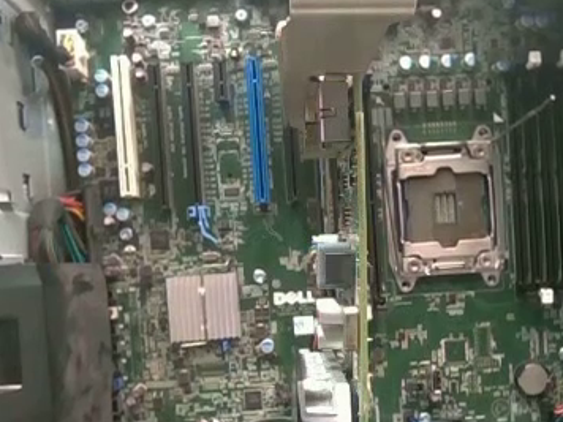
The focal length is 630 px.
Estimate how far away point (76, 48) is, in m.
0.370
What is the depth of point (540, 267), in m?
0.399
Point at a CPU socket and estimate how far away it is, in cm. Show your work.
Pixel: (443, 184)
Edges: (441, 143), (448, 274)
Size in the image = sqrt((448 - 441)**2 + (274 - 143)**2) = 131 px
Real size ~ 8.3 cm
Depth = focal length * real size / size in the image = 630 * 8.3 / 131 = 39.9 cm
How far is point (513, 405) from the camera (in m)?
0.407
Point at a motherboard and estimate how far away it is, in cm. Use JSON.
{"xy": [228, 231], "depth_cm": 39.6}
